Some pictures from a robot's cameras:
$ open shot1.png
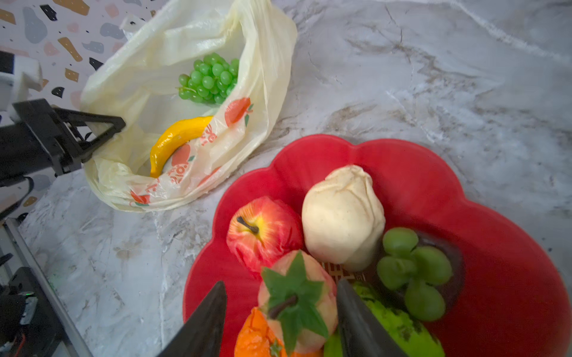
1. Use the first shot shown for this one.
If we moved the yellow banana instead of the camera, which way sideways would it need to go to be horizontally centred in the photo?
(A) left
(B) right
B
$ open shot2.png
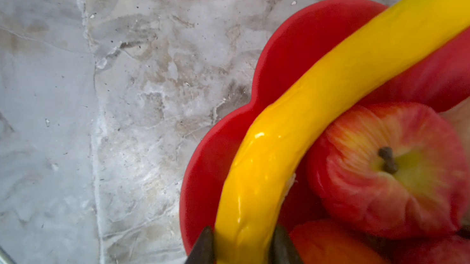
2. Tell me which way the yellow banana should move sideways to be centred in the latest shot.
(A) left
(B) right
A
